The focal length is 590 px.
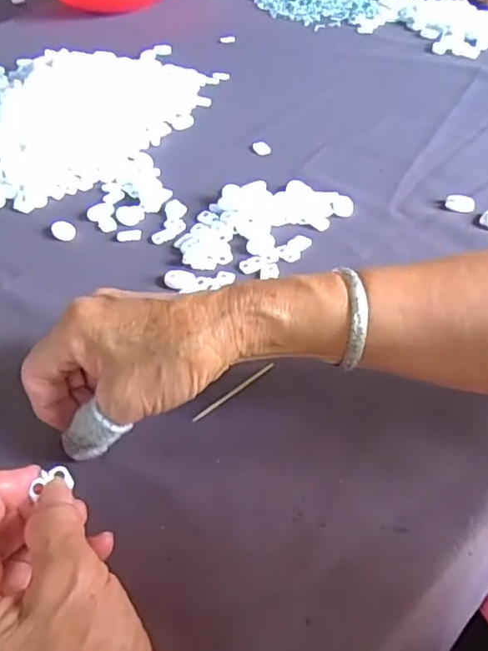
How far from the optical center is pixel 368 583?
11.02 inches

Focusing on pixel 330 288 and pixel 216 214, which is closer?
pixel 330 288

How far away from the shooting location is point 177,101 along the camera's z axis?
630 millimetres

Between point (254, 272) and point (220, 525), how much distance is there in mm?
195

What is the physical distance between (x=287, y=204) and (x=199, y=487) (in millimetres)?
252

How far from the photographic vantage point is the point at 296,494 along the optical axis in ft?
1.026

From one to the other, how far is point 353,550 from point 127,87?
54.4cm

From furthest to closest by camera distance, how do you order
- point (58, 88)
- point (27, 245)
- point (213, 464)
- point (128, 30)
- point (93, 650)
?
point (128, 30)
point (58, 88)
point (27, 245)
point (213, 464)
point (93, 650)

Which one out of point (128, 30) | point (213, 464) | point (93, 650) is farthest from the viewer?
point (128, 30)

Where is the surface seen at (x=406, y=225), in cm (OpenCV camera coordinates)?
(12.9, -8.0, 46.3)

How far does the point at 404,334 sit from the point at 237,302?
0.084 meters

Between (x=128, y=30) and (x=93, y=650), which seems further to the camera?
(x=128, y=30)

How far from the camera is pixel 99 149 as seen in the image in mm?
558

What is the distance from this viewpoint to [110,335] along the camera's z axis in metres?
0.294

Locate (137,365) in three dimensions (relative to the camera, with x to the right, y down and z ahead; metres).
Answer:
(-0.052, 0.019, 0.292)

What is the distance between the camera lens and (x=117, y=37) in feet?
2.779

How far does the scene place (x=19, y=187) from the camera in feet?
1.710

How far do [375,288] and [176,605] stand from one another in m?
0.174

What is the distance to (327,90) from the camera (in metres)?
0.637

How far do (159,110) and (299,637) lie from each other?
1.687ft

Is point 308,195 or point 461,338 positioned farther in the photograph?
point 308,195

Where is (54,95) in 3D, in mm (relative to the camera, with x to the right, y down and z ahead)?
(-190, -231, 585)

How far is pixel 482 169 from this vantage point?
0.510 metres
